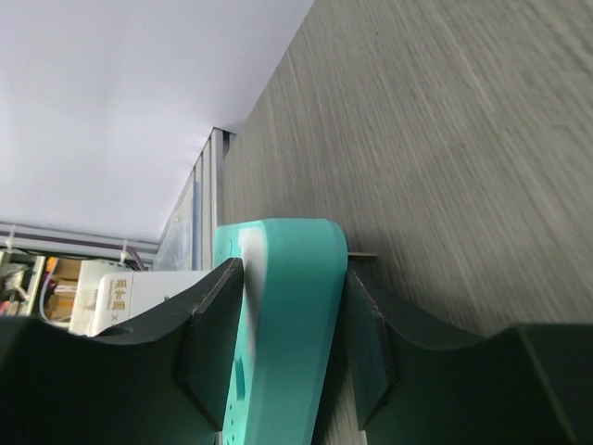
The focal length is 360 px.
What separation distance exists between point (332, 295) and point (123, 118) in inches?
13.62

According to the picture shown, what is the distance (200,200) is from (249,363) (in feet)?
0.963

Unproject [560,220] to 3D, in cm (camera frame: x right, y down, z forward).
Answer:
(6.5, 0.0, 8.9)

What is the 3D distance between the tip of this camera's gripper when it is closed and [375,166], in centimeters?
5.5

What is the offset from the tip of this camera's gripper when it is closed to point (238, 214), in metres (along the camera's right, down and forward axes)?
(-0.045, -0.024, 0.143)

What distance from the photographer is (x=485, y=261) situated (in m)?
0.105

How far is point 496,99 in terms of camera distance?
11.0 centimetres

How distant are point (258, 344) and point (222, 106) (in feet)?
1.011

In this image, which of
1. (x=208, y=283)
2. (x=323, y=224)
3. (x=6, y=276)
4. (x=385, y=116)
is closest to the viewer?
(x=208, y=283)

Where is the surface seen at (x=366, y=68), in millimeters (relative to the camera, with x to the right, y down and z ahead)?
(33, -73, 172)

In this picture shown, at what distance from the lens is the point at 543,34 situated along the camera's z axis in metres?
0.100

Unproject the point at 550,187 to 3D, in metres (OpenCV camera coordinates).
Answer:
(0.065, -0.009, 0.093)

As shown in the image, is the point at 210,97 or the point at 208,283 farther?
the point at 210,97

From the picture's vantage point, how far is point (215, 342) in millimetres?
96

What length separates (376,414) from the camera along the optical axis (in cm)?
8.2

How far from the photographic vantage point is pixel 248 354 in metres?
0.132

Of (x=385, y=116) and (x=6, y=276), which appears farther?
(x=6, y=276)

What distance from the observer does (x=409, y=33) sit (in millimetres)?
149

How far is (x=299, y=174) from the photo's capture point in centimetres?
21.3

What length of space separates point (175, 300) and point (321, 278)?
0.163 ft

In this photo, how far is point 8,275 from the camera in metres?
2.276

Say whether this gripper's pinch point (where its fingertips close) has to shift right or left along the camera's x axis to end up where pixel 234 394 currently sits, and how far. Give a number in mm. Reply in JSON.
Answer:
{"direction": "left", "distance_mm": 23}

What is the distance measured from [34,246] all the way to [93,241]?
71mm

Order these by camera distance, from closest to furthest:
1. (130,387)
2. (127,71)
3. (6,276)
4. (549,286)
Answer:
(130,387) < (549,286) < (127,71) < (6,276)

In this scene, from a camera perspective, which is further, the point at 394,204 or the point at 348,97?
the point at 348,97

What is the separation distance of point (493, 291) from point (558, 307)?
17 millimetres

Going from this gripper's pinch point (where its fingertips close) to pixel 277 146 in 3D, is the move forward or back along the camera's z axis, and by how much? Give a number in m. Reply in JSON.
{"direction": "forward", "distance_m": 0.097}
